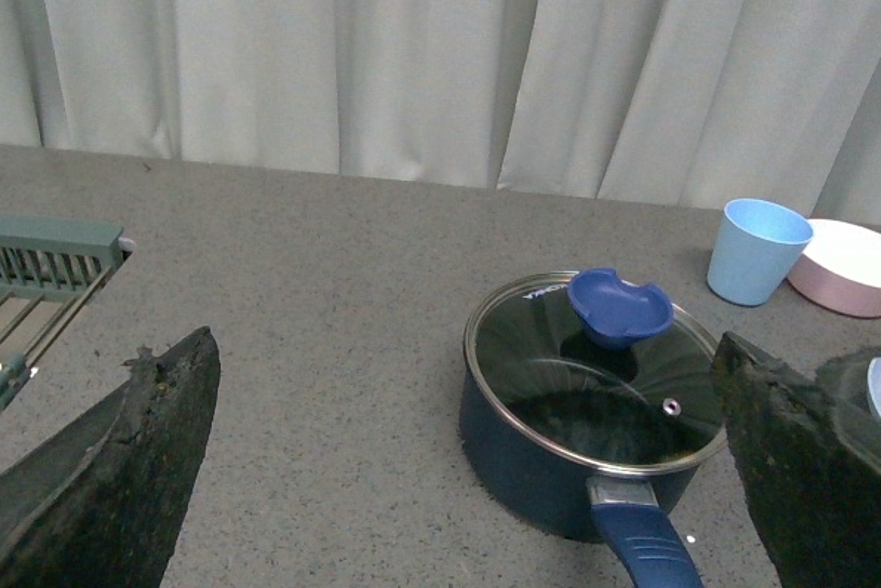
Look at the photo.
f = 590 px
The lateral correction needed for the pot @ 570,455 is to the right.
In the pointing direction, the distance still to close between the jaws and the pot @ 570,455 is 137 millimeters.
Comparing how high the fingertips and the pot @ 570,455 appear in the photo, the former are higher.
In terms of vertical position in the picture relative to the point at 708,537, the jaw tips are further up.
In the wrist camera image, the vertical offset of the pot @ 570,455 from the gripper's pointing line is 190 millimeters down.
